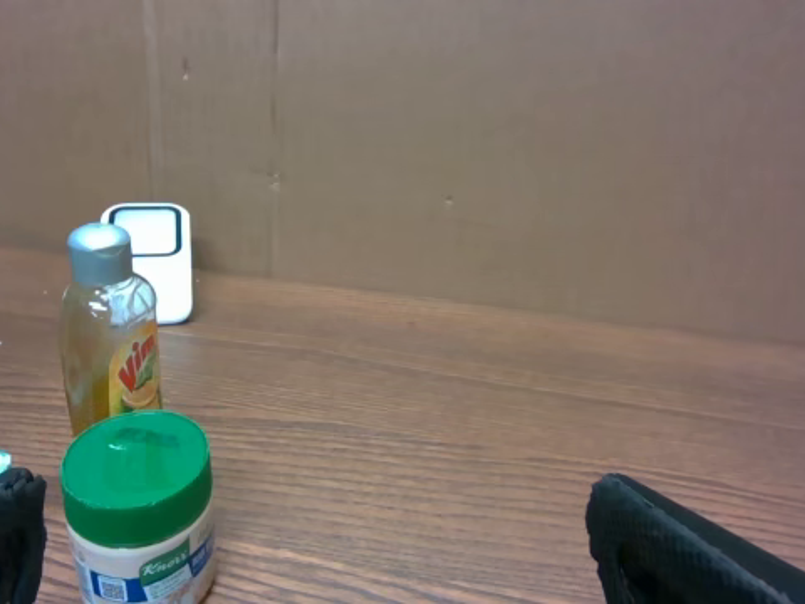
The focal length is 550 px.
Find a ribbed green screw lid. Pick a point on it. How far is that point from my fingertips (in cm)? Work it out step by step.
Where the fingertips would meet: pixel (327, 499), depth ≈ 9.5 cm
Ribbed green screw lid: pixel (138, 458), depth ≈ 24.6 cm
Forward = object depth - fingertip depth = 24.6 - 9.5 = 15.1 cm
Right of the fingertips ≈ -8.6 cm
Down from the fingertips ≈ 3.7 cm
Total distance = √(forward² + right² + down²) = √(15.1² + (-8.6)² + 3.7²) = 17.8 cm
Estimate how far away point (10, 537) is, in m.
0.09
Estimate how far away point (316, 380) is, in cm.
46.1
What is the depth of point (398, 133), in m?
0.56
